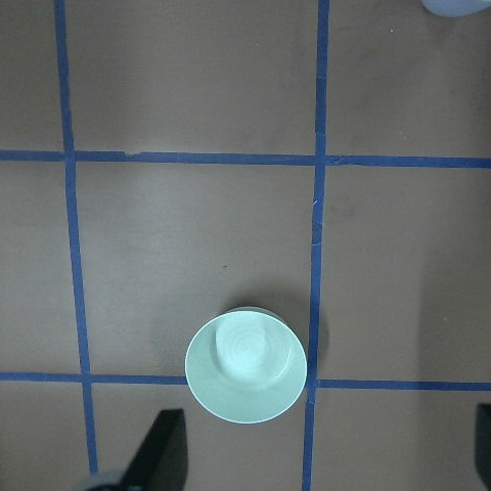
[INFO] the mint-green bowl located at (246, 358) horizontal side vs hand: left
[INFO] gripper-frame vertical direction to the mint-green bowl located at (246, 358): down
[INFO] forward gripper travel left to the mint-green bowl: 34 cm
